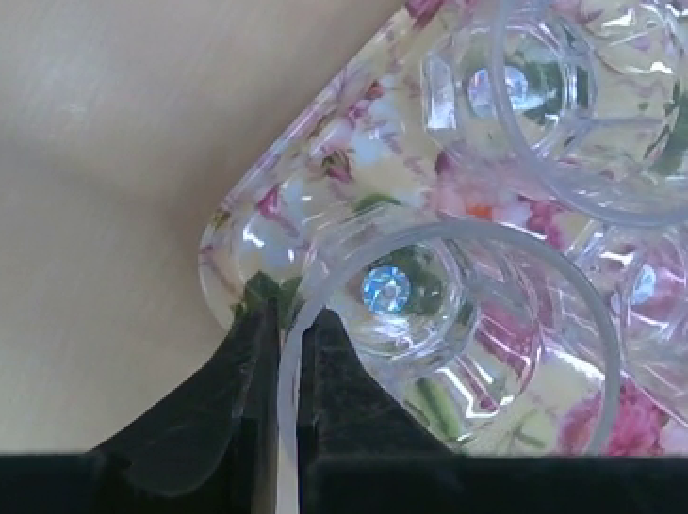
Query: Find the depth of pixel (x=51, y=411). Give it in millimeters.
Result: Looks like 193 mm.
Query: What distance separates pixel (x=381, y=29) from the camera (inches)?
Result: Somewhere near 7.3 in.
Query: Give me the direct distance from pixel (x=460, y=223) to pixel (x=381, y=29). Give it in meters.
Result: Around 0.058 m.
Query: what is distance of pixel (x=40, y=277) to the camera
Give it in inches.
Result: I'd estimate 7.4 in.
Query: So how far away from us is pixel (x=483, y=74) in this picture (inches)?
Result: 7.9 in or so.
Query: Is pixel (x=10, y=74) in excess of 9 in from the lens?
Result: No
